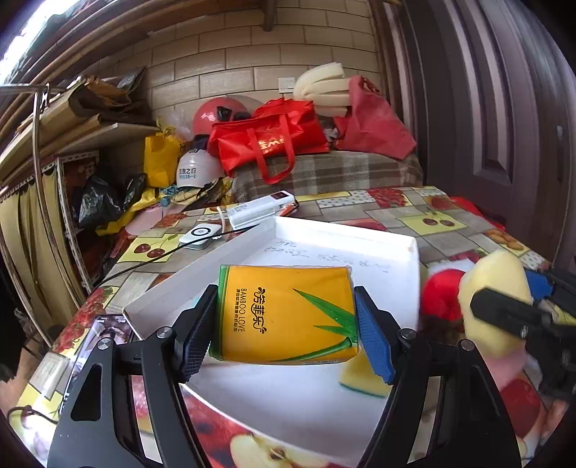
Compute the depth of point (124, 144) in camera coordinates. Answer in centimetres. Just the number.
83.0

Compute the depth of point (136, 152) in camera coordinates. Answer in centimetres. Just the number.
86.6

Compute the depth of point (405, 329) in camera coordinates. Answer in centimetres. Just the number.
7.3

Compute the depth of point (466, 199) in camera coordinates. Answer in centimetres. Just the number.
69.9

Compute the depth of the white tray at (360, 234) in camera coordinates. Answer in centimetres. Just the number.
33.5

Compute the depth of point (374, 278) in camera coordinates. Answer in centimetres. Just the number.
27.3

